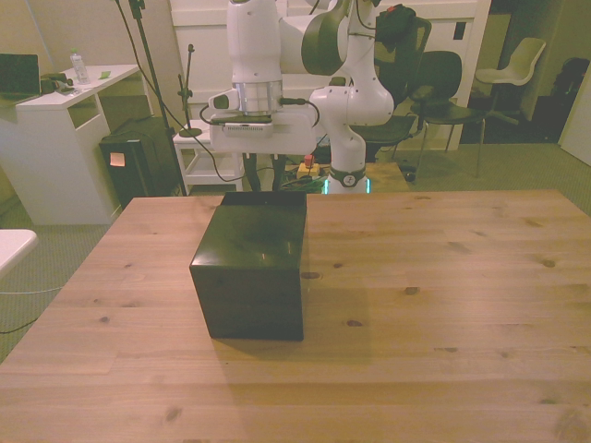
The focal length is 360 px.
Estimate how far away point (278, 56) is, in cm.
59.0
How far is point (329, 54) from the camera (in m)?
0.598
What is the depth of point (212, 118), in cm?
65.2
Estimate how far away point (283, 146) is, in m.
0.644
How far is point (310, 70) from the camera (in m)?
0.633
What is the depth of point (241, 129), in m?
0.656
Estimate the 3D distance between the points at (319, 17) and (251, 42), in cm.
12.7
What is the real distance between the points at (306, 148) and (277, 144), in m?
0.053
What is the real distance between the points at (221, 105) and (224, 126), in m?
0.044
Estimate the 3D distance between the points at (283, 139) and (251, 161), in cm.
8.1
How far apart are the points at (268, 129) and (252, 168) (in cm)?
8.5
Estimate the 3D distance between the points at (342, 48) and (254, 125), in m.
0.196
